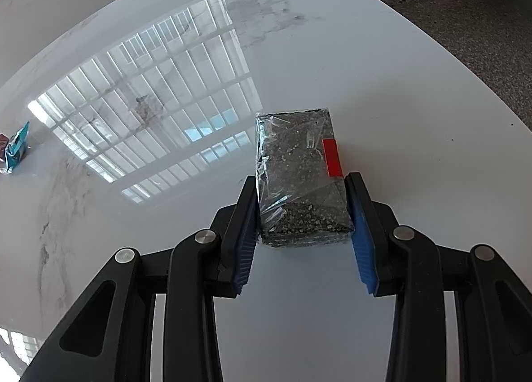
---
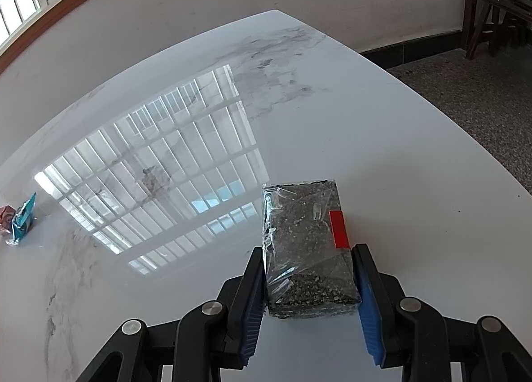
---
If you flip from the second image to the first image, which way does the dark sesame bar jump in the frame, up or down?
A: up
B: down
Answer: A
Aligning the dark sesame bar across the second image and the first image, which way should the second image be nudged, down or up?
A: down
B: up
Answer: B
